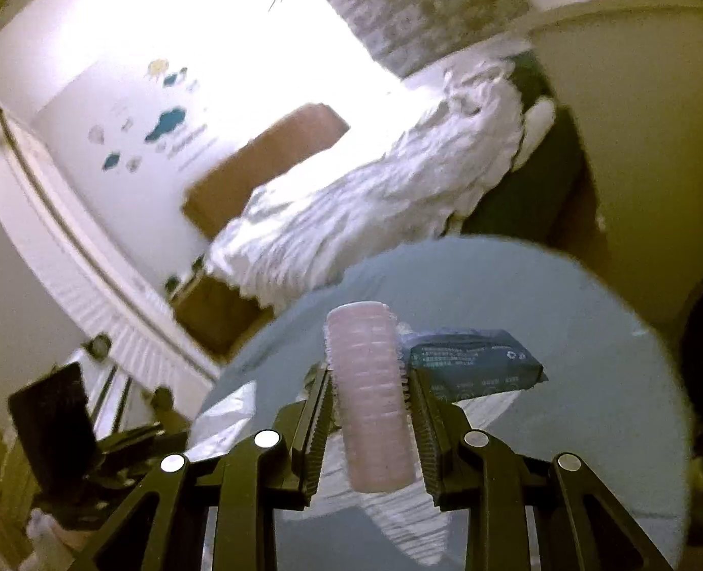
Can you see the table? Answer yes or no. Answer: Yes
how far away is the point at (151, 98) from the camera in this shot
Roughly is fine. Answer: 74in
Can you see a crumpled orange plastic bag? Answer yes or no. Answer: No
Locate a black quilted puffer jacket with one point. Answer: I'd need a view that shows the black quilted puffer jacket, and this one doesn't.
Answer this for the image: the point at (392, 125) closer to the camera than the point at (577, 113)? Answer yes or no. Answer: No
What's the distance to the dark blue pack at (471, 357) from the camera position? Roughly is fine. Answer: 5in
